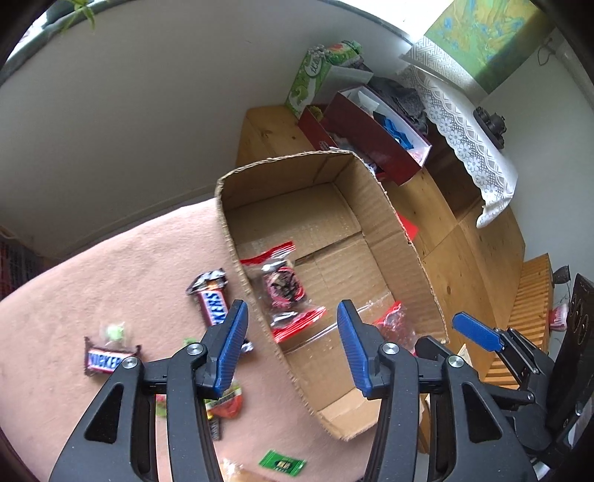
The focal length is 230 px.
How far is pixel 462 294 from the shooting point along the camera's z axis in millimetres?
693

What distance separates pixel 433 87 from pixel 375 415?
1071 mm

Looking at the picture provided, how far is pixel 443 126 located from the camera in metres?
0.696

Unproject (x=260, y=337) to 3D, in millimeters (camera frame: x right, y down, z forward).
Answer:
(-31, 90, 211)

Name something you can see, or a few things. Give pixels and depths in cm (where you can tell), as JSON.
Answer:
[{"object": "green packet", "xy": [282, 464]}, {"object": "green carton", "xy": [316, 74], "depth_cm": 52.3}, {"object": "lace-covered cabinet", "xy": [464, 137]}, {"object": "open cardboard box", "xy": [405, 243], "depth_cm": 22.9}, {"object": "pink-covered table", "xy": [111, 282], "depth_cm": 17.6}]

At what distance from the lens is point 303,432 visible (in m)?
0.185

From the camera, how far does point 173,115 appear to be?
501 millimetres

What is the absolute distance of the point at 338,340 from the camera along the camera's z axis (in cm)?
22.5

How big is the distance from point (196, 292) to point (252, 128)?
0.627 meters

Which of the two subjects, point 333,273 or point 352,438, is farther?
point 333,273

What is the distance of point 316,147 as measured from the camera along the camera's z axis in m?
0.649

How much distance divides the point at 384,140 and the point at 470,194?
0.879 meters

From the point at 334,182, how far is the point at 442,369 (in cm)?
26.1

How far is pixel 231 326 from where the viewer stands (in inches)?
3.66

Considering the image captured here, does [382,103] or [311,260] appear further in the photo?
[382,103]

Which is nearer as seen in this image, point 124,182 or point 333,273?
point 333,273

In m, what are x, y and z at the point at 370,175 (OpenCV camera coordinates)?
(0.088, -0.080, 0.239)

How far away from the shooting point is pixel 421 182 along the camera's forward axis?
805 millimetres
